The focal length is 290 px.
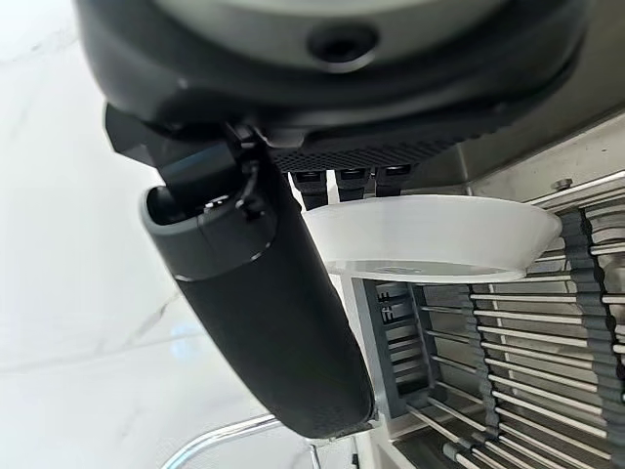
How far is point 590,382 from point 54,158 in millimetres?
671

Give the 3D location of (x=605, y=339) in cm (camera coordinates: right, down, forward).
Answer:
(19.7, 6.3, 19.5)

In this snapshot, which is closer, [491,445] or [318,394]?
[318,394]

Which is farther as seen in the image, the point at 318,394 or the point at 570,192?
the point at 570,192

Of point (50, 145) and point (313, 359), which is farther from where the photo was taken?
point (50, 145)

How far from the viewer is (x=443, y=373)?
0.351 m

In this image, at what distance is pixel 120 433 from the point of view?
417 millimetres

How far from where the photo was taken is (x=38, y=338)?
40.3 cm

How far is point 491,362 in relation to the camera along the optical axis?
0.943 feet

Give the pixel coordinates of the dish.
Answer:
(430, 237)

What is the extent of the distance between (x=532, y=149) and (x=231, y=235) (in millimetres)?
321

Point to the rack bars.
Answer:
[527,371]

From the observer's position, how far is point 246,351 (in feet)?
0.209

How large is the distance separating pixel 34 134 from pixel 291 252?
582mm

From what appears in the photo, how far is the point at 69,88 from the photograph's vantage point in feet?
1.528

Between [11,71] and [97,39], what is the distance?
629 millimetres

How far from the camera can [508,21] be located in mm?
40

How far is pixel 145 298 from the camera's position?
0.449 m

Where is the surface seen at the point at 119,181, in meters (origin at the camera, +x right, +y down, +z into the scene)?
(-0.300, -0.100, 0.464)
